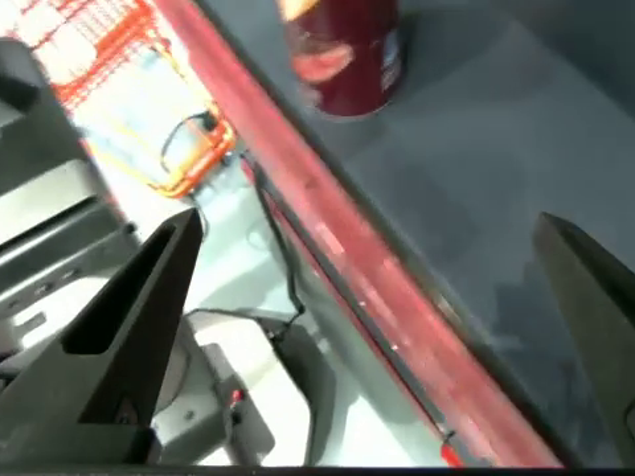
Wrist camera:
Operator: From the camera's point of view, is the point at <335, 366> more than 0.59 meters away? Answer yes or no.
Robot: yes
